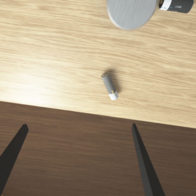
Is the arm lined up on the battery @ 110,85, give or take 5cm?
no
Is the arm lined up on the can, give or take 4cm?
no
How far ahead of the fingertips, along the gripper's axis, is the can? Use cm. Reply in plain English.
About 20.3cm along the axis.
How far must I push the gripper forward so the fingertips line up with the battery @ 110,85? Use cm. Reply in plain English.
21.6cm ahead.
